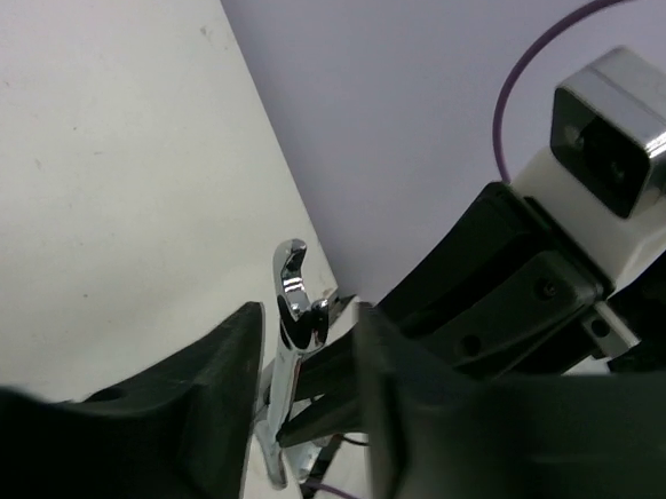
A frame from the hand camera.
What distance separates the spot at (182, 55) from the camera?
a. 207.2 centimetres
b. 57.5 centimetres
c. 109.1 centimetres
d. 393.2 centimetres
b

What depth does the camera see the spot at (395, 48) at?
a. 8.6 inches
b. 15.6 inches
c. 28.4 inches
c

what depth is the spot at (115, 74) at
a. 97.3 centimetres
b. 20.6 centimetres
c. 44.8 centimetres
c

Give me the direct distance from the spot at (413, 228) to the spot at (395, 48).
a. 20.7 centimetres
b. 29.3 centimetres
b

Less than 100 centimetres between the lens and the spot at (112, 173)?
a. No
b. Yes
b

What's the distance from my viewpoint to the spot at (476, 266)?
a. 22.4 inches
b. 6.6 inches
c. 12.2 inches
b

